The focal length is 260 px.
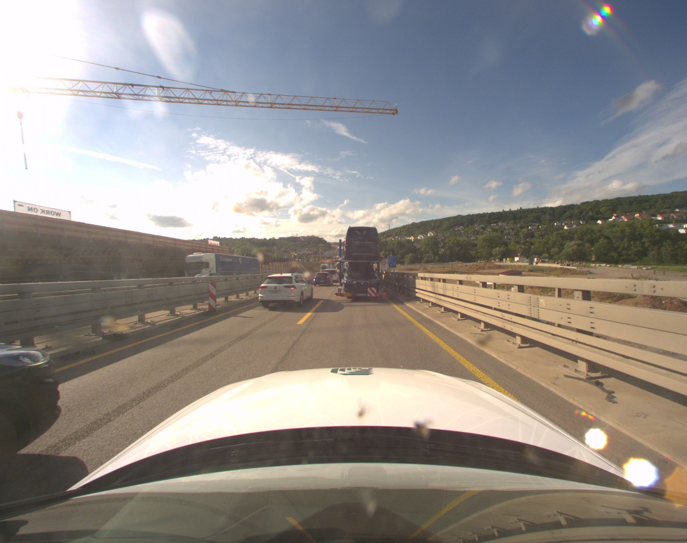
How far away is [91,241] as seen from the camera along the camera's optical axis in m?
22.5

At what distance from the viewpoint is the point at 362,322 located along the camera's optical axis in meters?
7.65

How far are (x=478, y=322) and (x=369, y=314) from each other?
3.56 m

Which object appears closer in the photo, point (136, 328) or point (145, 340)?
point (145, 340)

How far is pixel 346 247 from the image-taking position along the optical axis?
13.2m

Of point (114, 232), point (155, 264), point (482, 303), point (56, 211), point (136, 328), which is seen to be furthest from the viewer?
point (155, 264)

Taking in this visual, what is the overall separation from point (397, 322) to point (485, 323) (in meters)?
2.33

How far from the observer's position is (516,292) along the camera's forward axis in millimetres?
4665

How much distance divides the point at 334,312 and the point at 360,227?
5.22 metres

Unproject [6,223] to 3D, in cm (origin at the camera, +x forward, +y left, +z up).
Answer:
(1668, 2216, 295)

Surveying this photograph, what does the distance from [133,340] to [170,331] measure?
0.91 metres

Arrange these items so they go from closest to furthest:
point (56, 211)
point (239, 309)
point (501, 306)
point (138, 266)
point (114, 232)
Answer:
point (501, 306) → point (239, 309) → point (56, 211) → point (114, 232) → point (138, 266)

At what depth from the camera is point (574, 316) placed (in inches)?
137

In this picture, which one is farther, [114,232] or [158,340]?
[114,232]

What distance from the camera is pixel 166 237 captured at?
1240 inches

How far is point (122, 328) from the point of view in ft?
22.5

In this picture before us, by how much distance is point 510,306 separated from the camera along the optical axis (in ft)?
15.9

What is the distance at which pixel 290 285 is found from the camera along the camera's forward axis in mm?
10341

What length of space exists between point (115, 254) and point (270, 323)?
29.3 meters

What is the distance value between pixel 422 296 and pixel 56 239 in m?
27.1

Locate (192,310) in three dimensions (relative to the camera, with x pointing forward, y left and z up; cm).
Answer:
(994, 602, -156)

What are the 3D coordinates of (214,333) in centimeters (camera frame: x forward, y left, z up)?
(646, 335, -158)

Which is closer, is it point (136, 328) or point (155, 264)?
point (136, 328)
